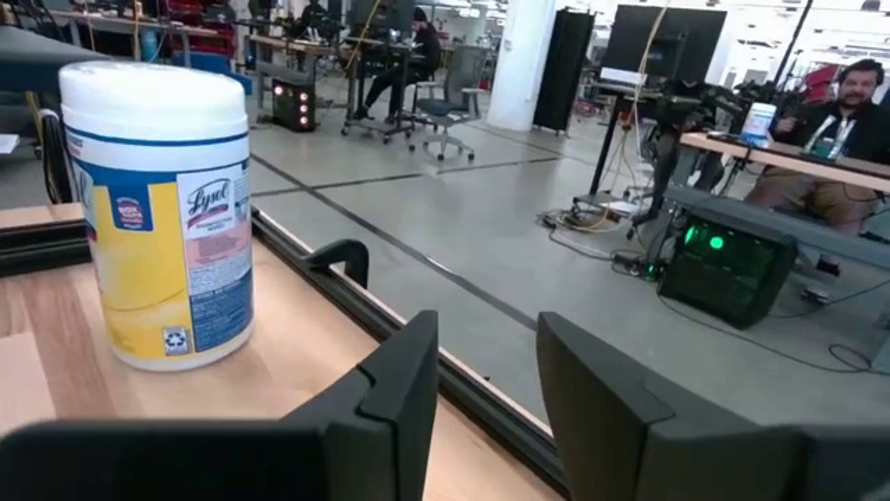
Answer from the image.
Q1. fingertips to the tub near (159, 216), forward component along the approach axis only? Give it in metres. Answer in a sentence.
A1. The along-axis distance from the fingertips to the tub near (159, 216) works out to 0.182 m.

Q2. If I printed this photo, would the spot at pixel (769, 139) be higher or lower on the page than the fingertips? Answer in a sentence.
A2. The spot at pixel (769, 139) is higher in the photo.

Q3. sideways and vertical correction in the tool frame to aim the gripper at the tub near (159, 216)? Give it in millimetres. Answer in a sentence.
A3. The gripper should go 195 mm to the left and 24 mm down.

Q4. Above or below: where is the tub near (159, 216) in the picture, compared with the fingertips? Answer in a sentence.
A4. In the picture, the tub near (159, 216) is above the fingertips.

